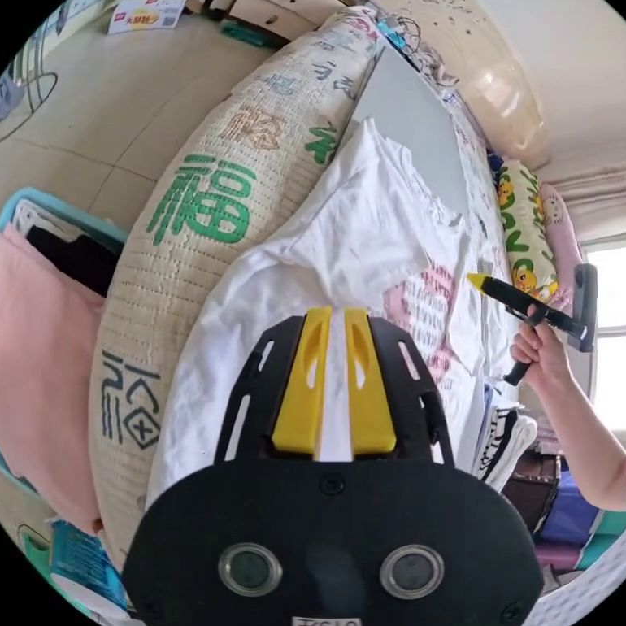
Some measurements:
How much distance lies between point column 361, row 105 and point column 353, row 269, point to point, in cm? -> 38.5 cm or so.
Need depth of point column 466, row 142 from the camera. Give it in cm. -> Approximately 90.2 cm.
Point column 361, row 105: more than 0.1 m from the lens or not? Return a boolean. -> true
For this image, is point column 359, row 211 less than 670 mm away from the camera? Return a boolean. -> true
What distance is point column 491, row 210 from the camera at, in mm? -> Depth: 939 mm.
